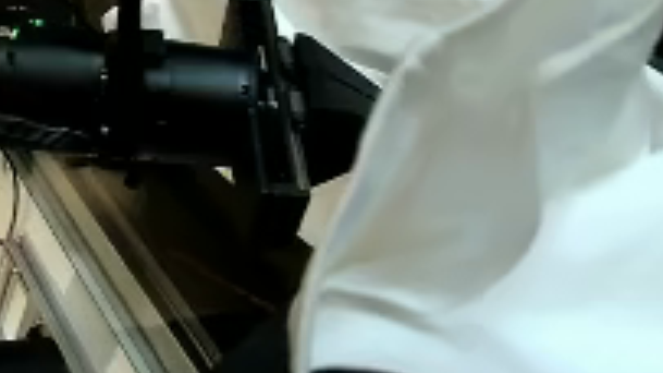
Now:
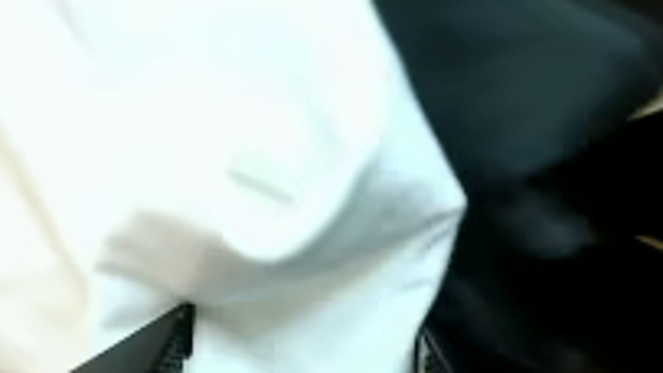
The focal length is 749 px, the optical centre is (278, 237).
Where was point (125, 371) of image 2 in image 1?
on the gripper
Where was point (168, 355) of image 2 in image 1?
on the gripper
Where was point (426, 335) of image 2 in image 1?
on the gripper
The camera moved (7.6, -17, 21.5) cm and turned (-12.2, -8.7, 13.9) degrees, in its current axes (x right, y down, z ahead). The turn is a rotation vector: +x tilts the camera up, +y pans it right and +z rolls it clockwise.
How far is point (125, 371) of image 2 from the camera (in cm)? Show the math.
Same point in image 1: it moves with the camera, so can't triangulate
Depth ≈ 12.9 cm
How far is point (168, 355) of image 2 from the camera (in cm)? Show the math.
Same point in image 1: it moves with the camera, so can't triangulate
Depth ≈ 14.4 cm
